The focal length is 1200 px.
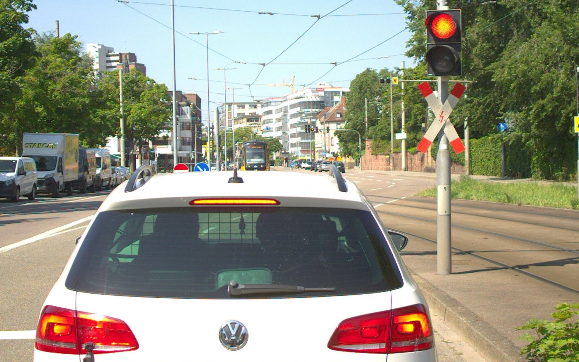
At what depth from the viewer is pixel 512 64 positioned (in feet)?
179

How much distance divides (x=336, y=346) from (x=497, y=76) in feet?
192

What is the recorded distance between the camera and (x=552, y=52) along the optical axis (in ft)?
171

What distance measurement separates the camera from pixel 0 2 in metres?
56.4

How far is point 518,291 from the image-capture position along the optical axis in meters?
12.3

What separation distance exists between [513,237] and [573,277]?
6.97m

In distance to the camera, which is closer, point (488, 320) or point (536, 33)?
point (488, 320)

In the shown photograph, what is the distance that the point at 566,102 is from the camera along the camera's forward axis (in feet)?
170

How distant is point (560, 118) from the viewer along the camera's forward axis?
53.9m

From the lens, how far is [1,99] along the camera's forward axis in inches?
2138

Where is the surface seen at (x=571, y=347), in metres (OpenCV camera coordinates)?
(1.82, 1.07, 7.81)

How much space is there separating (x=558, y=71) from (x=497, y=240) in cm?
3435

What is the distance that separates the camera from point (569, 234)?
824 inches

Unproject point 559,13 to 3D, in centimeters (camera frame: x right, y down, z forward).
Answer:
(1222, -751, 5454)

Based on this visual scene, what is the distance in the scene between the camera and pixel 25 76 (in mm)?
56082

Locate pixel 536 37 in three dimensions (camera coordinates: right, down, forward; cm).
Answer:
(1138, -657, 5546)

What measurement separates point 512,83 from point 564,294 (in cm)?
4467

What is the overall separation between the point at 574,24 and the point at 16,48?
81.9 feet

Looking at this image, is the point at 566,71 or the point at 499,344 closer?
the point at 499,344

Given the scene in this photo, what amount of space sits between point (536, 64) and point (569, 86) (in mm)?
1913

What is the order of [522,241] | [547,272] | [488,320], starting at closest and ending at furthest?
[488,320], [547,272], [522,241]

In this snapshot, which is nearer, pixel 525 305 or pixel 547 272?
pixel 525 305

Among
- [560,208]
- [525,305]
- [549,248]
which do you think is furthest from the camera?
[560,208]
